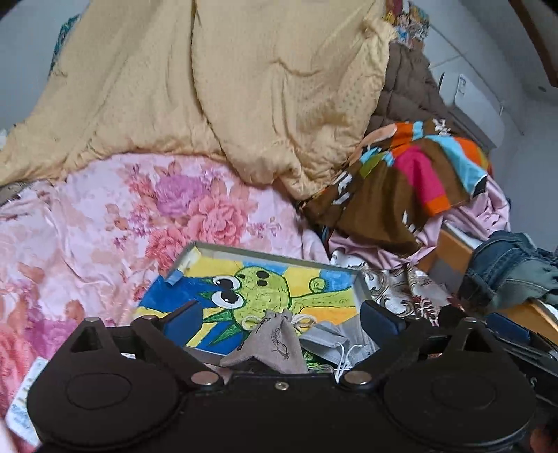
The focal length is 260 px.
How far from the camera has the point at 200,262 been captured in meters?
0.484

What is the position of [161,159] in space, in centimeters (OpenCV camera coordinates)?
(-29.9, -20.2, 57.7)

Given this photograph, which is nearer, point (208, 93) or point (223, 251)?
point (223, 251)

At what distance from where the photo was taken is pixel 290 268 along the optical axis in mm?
512

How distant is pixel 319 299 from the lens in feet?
1.513

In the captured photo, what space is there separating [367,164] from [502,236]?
37.0 centimetres

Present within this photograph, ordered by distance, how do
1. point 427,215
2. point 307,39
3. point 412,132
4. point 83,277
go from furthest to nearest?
point 307,39, point 412,132, point 427,215, point 83,277

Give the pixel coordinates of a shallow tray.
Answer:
(195, 249)

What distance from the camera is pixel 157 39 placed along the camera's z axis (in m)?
0.568

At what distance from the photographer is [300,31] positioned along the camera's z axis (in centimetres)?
75.2

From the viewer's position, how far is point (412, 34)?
0.963 metres

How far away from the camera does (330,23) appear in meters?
0.753

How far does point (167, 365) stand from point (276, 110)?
86.0 cm

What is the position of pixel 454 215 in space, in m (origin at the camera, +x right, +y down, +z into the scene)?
(0.399, -0.059, 0.509)

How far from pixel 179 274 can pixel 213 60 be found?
0.690 m

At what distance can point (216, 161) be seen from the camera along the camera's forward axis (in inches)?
25.21

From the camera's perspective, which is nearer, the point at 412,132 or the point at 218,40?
the point at 412,132

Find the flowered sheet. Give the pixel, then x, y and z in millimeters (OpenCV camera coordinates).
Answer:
(104,223), at (-364, -36, 444)

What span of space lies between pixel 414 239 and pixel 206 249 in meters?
0.421
